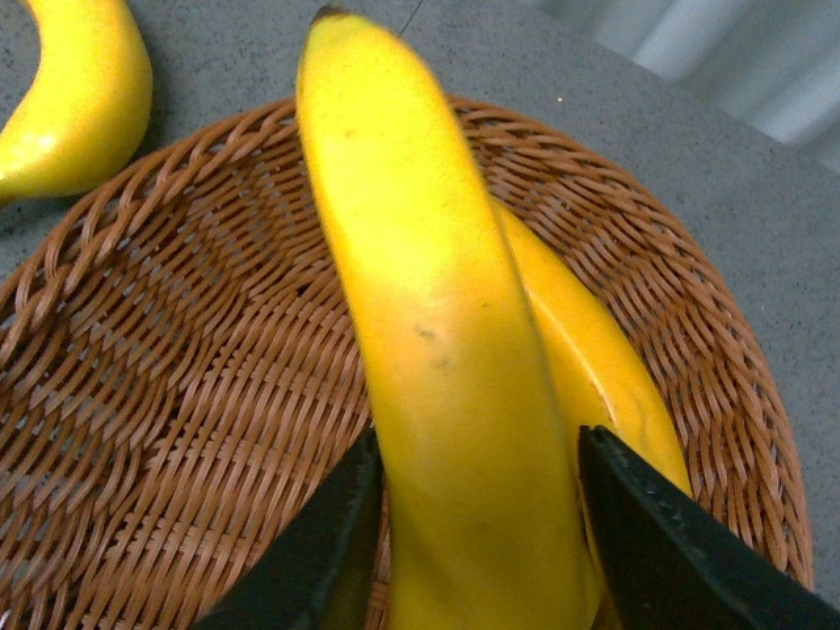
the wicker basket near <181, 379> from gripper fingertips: 0.13 m
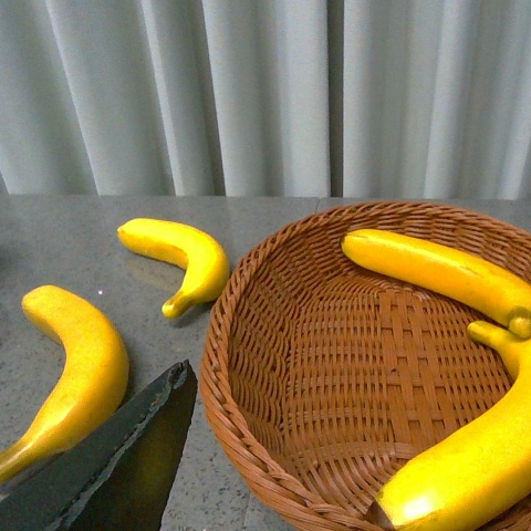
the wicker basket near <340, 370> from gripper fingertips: 0.21 m
